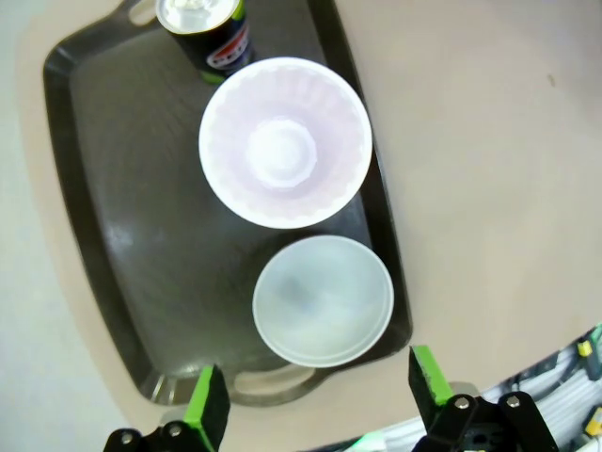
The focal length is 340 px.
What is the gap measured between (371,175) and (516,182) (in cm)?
17.8

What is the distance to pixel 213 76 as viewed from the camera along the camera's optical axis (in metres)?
0.24

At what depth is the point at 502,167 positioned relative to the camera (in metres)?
0.31

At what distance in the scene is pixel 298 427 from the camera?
35.9 centimetres

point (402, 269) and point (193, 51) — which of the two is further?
point (402, 269)

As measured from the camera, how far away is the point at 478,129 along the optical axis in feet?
0.99

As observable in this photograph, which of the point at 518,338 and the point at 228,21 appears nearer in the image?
the point at 228,21

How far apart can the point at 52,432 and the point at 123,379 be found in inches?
6.67

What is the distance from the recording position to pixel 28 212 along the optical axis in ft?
0.90

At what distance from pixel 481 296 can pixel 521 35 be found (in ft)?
1.02

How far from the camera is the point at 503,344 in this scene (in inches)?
13.57

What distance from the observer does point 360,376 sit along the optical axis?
358 millimetres

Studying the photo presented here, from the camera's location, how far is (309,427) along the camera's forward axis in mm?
361

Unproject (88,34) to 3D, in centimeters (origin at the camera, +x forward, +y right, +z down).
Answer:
(24.7, -19.7, -19.2)

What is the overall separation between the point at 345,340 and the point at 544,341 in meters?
0.29

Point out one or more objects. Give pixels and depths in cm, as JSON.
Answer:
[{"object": "soda can", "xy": [209, 36], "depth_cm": 16.5}]

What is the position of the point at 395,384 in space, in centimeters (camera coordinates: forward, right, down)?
(36.9, 12.2, 18.1)
